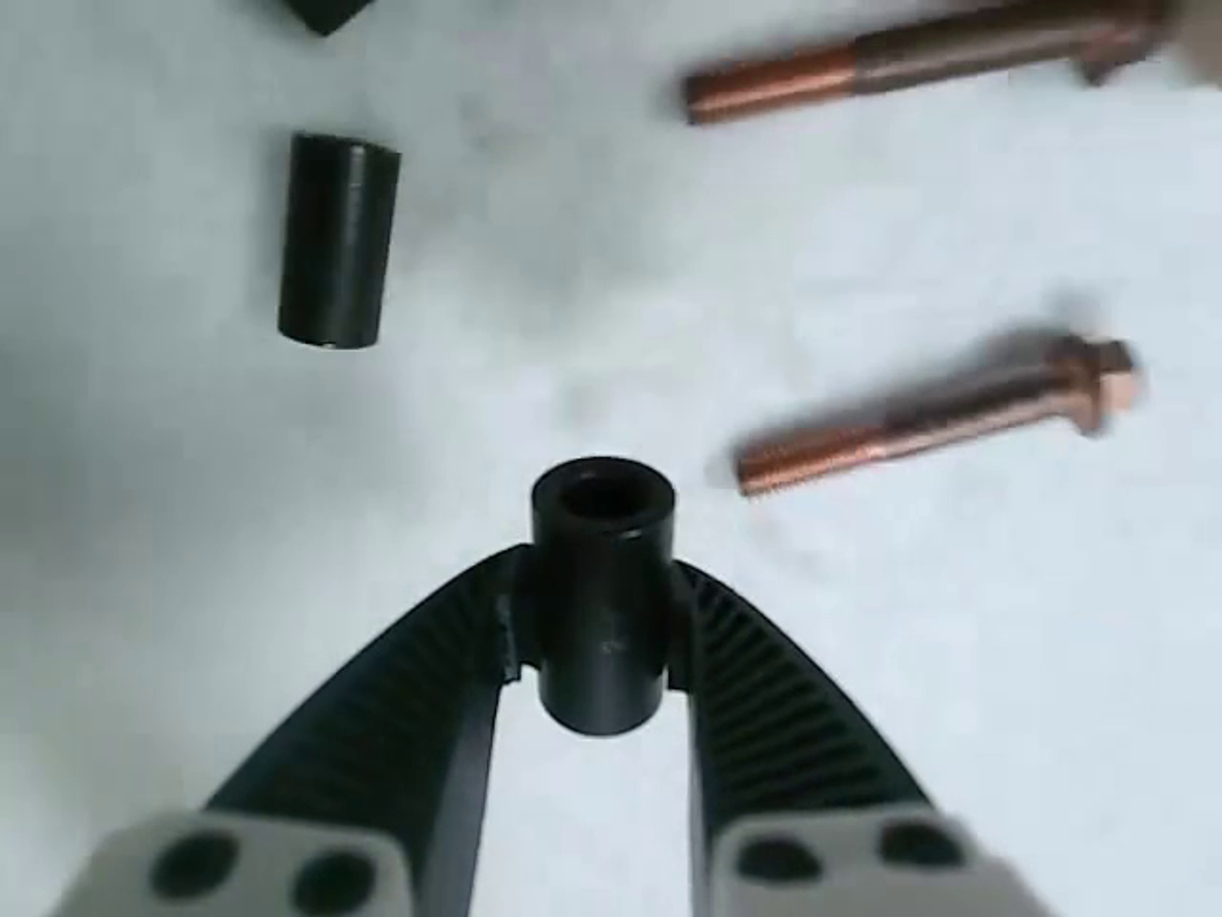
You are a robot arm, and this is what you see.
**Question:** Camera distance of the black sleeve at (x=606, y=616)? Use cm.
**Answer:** about 11.6 centimetres

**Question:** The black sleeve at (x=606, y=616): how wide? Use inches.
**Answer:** about 0.8 inches

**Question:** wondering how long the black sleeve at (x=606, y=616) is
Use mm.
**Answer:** about 40 millimetres

